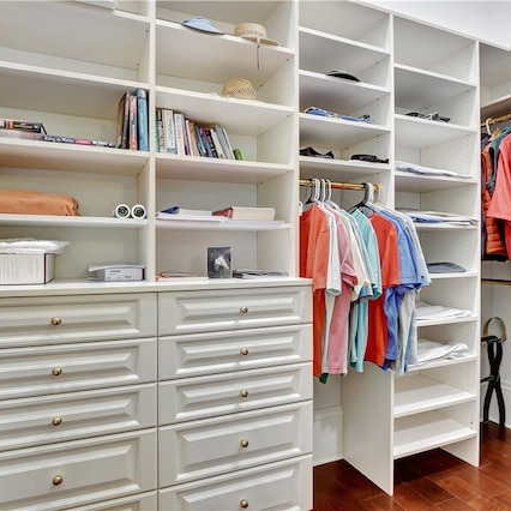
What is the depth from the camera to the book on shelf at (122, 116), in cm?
150.4
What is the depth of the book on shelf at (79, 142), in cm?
142.0
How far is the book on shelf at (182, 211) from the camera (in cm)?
156.3
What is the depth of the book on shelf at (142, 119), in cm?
148.6
